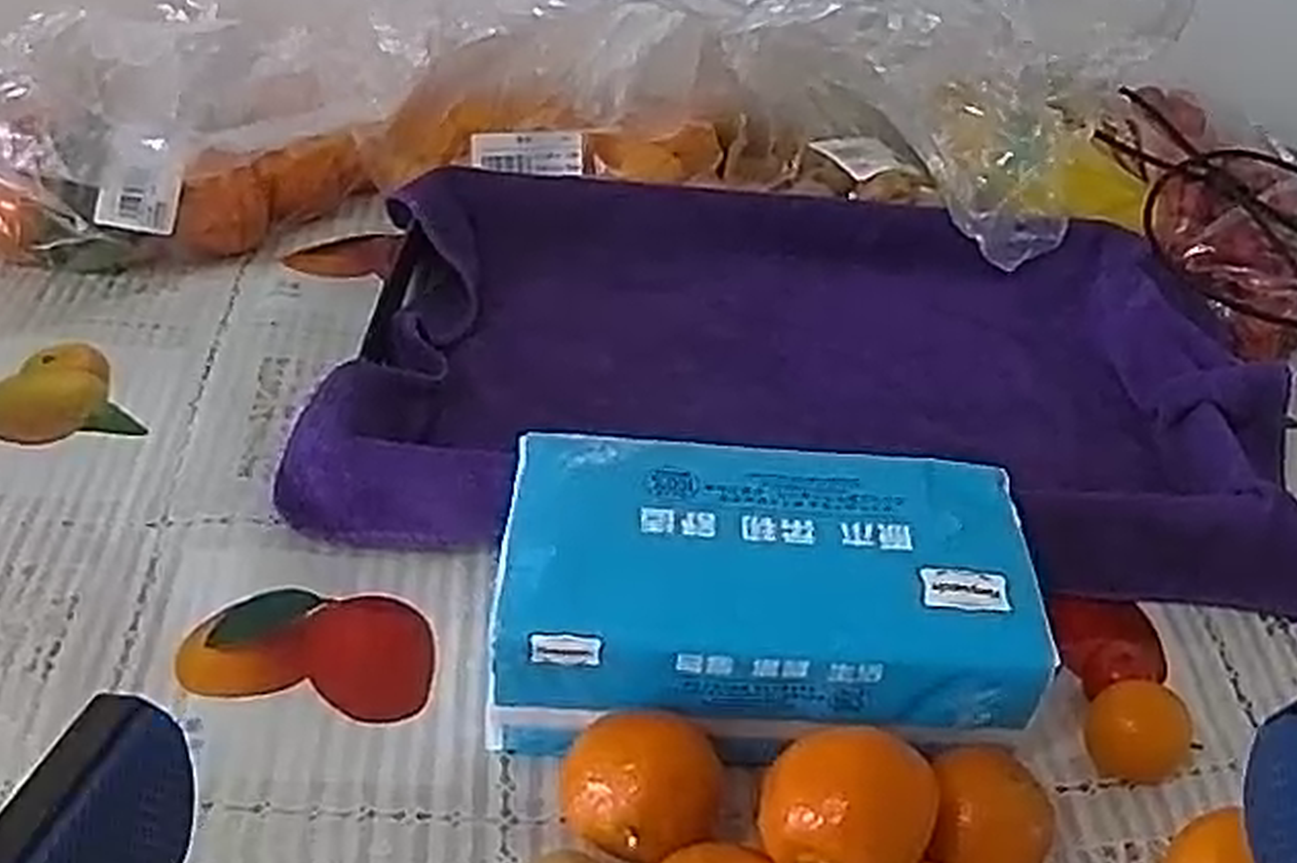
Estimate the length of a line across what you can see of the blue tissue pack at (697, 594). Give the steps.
Actual span: about 15.3 cm
Edges: (494, 594), (1041, 594)
Span in pixels = 1041 - 494 = 547 px
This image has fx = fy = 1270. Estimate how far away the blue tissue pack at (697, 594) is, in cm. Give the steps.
Depth = focal length * actual span / span in pixels = 1270 * 15.3 / 547 = 35.5 cm
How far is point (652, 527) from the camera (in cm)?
35.1
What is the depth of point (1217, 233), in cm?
59.5
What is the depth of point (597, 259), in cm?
57.1
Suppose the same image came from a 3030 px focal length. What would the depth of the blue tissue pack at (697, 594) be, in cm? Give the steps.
Depth = focal length * actual span / span in pixels = 3030 * 15.3 / 547 = 84.8 cm
